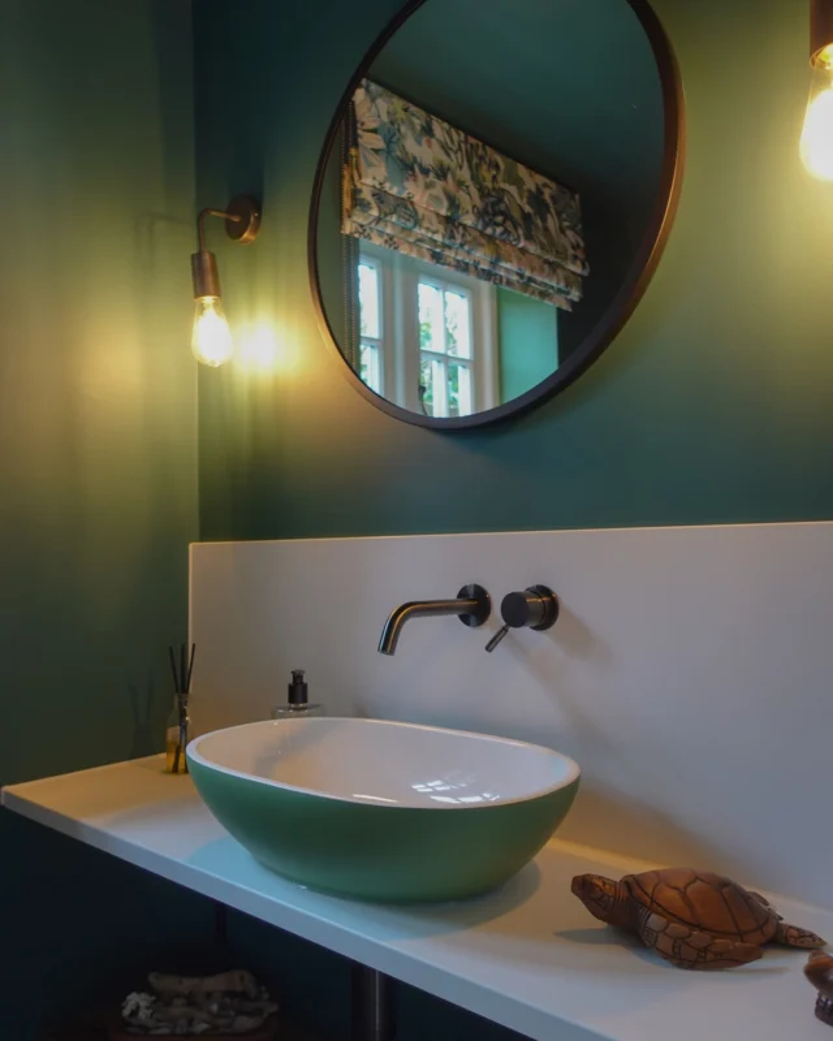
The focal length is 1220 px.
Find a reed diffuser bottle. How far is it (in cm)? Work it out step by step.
Position in the image: (178, 712)
Endpoints: (175, 772), (184, 644)
Span in pixels = sqrt((184 - 175)**2 + (772 - 644)**2) = 128 px
Physical span ~ 18.7 cm
Depth = focal length * physical span / span in pixels = 1220 * 18.7 / 128 = 178.2 cm
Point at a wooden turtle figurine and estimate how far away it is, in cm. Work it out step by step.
Position in the image: (690, 915)
Endpoints: (573, 889), (823, 946)
Span in pixels = sqrt((823 - 573)**2 + (946 - 889)**2) = 256 px
Physical span ~ 24.5 cm
Depth = focal length * physical span / span in pixels = 1220 * 24.5 / 256 = 116.8 cm
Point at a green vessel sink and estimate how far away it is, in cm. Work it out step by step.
Position in the image: (383, 804)
Endpoints: (199, 789), (562, 816)
Span in pixels = sqrt((562 - 199)**2 + (816 - 789)**2) = 364 px
Physical span ~ 37.6 cm
Depth = focal length * physical span / span in pixels = 1220 * 37.6 / 364 = 126.0 cm
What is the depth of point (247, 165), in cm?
191.8
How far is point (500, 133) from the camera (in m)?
1.553
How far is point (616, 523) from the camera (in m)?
1.442
